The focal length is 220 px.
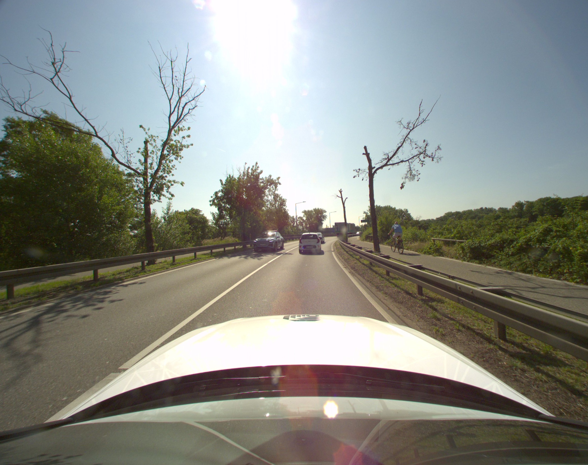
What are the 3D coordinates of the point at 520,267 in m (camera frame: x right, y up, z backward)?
(6.34, -1.02, -6.27)

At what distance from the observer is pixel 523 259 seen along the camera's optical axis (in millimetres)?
6189

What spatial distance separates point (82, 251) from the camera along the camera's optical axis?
1160 cm

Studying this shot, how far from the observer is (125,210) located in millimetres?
13892

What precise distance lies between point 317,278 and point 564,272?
242 inches

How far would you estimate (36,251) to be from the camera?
396 inches

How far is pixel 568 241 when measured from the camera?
542cm

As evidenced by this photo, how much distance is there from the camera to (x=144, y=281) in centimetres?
711

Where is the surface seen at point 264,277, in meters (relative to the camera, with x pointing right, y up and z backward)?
(-1.15, -1.55, -7.55)

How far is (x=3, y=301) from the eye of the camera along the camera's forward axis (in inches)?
191

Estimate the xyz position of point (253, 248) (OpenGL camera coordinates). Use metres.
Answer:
(-4.20, -1.65, -20.69)

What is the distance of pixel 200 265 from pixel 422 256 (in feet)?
34.2

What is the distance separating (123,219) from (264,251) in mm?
9416

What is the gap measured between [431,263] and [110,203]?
16.0m

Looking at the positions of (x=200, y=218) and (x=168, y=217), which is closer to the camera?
(x=168, y=217)

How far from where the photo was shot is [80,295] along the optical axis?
5.56 meters

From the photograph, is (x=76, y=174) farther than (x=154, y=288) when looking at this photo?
Yes

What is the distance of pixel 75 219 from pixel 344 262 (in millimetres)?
14284

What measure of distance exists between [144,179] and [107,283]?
5911 mm

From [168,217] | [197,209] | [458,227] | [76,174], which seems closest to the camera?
[458,227]

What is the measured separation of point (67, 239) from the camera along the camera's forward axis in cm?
1111

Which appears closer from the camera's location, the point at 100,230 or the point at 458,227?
the point at 458,227

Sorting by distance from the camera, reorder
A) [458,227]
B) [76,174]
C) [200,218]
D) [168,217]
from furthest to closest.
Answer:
[200,218]
[168,217]
[76,174]
[458,227]
